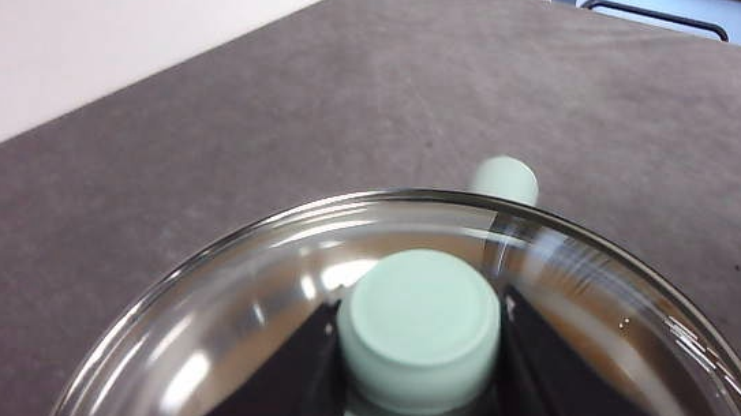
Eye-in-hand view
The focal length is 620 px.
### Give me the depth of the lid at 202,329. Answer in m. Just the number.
0.163

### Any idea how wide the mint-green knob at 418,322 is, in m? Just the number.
0.026

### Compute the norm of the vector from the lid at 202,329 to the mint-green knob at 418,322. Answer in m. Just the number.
0.080

